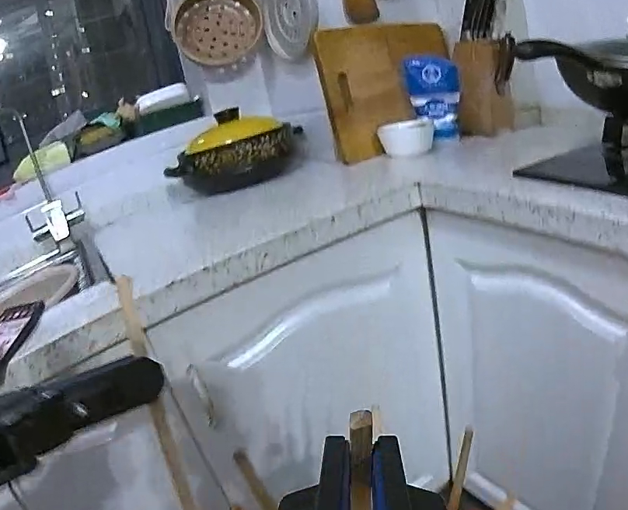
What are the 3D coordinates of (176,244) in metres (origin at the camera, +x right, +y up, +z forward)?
(-0.203, 0.019, 0.693)

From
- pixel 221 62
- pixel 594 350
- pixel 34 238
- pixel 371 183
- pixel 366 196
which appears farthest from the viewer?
pixel 221 62

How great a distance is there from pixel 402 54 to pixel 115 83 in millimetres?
712

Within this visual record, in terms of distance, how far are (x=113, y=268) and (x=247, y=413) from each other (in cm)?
29.3

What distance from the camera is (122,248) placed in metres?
0.774

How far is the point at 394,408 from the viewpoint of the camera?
84.2cm

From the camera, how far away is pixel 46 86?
3.396ft

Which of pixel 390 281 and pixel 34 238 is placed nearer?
pixel 390 281

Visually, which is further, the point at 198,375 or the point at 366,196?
the point at 366,196

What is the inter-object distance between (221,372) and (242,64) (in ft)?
2.623

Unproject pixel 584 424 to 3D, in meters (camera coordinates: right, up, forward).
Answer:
(0.404, -0.242, 0.601)

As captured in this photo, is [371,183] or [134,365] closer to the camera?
[134,365]

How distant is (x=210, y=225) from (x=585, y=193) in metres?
0.553

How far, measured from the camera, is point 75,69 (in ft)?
3.500

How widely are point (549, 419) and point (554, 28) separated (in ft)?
2.925

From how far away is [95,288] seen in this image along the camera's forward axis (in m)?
0.583

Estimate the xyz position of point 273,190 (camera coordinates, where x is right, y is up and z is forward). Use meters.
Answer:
(-0.076, 0.120, 0.886)

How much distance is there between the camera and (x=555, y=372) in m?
0.629

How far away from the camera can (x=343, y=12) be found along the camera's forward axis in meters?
0.947

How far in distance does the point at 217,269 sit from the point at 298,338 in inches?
7.20

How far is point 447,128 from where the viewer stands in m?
0.948

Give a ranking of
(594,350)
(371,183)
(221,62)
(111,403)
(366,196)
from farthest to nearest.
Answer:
(221,62)
(371,183)
(366,196)
(594,350)
(111,403)

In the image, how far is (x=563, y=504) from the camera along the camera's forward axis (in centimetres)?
68.8
